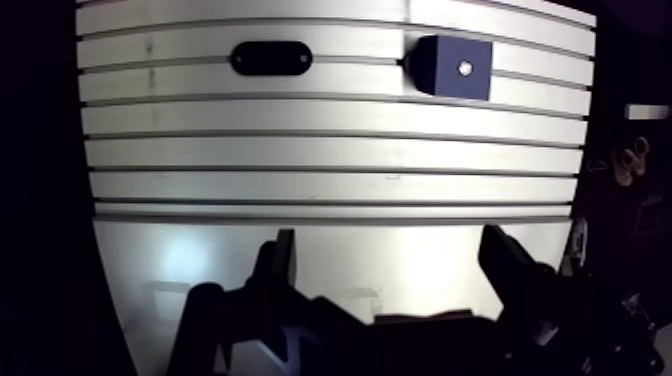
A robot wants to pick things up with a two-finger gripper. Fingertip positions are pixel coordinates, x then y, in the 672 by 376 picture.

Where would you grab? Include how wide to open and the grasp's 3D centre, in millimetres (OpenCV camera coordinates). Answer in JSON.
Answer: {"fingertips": [[270, 84], [271, 33]], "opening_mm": 67, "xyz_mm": [-64, -171, 470]}

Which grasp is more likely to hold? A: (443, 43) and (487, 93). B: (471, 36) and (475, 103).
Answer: B

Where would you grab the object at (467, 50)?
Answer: [[444, 102], [450, 32]]

